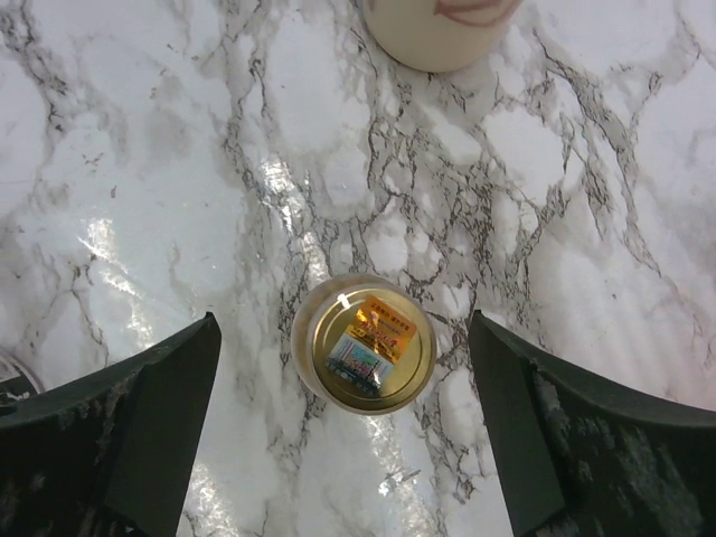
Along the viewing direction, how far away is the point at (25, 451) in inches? Close to 2.5 inches.
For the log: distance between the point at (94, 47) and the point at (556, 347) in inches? Just about 11.3 inches.
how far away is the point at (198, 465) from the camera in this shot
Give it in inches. That's 8.3 inches.
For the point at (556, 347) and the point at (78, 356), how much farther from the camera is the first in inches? It's 1.3 inches farther away.
